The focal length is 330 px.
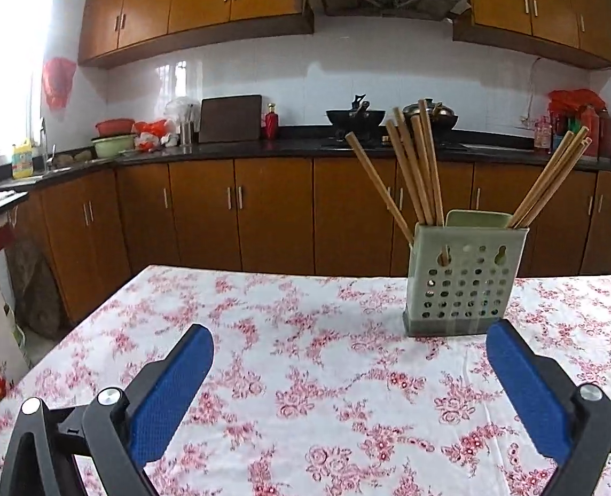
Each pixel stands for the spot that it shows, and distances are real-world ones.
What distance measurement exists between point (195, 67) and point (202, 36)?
287 millimetres

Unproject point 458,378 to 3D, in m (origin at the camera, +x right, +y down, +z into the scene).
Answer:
(0.151, 0.136, 0.291)

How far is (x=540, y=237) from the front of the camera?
1397 mm

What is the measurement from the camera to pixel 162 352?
1.135 ft

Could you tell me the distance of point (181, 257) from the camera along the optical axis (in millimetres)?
1721

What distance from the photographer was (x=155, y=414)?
0.078m

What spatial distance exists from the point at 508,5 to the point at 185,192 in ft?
6.604

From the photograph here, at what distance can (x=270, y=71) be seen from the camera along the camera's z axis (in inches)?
72.28

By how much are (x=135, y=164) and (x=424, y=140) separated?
1.694m

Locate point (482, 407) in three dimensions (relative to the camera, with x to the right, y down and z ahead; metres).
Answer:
(0.158, 0.152, 0.249)

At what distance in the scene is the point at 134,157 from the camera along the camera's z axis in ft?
5.301

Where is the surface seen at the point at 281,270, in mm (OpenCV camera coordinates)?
(-123, 113, 1661)

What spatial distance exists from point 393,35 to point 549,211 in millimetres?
1374

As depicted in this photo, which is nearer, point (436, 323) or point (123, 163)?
point (436, 323)

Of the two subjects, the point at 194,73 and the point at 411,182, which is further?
the point at 194,73

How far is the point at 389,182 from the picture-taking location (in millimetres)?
1430

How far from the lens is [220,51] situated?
1830 mm

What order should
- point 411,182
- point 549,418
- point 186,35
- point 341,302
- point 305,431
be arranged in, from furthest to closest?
point 186,35
point 341,302
point 411,182
point 305,431
point 549,418

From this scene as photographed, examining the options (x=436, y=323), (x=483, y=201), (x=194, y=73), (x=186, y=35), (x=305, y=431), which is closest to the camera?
(x=305, y=431)

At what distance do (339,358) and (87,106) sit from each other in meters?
2.503

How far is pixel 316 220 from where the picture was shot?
1539mm

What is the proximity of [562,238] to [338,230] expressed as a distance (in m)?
1.229

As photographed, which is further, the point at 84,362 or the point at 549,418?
the point at 84,362
